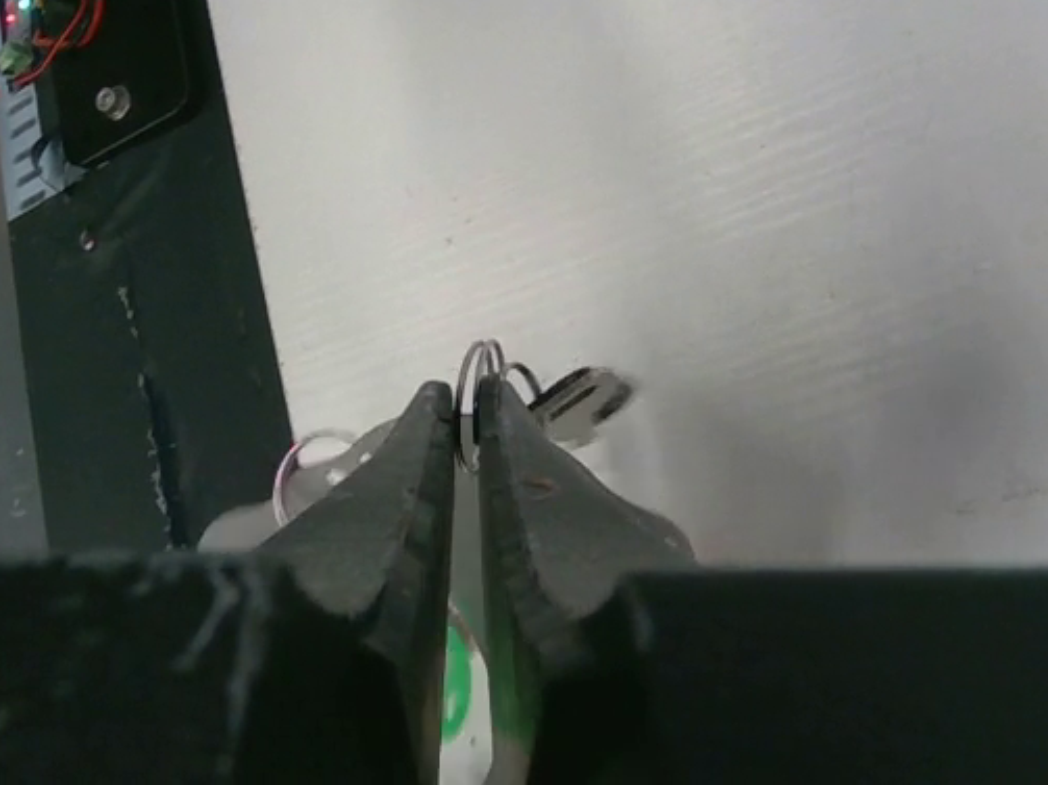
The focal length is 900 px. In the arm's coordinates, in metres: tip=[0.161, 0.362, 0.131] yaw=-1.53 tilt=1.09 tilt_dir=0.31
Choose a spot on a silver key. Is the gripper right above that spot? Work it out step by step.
Silver key: pixel (584, 394)
Going straight down, the gripper lands at: (660, 410)
Gap right in the image ≈ -0.018 m
Gap up in the image ≈ 0.004 m
Image right, in the arm's axes = (cos(yaw), sin(yaw)) = (cos(-1.53), sin(-1.53)) = (0.041, -0.999)
Image up, in the arm's axes = (-sin(yaw), cos(yaw)) = (0.999, 0.041)
Move = gap right × image right + gap up × image up = -0.018 × (0.041, -0.999) + 0.004 × (0.999, 0.041) = (0.003, 0.018) m
Target = tip + move = (0.161, 0.362) + (0.003, 0.018) = (0.164, 0.380) m
Distance to move = √(0.003² + 0.018²) = 0.018 m
Lined up (within 0.02 m)? 0.018 < 0.02, so yes
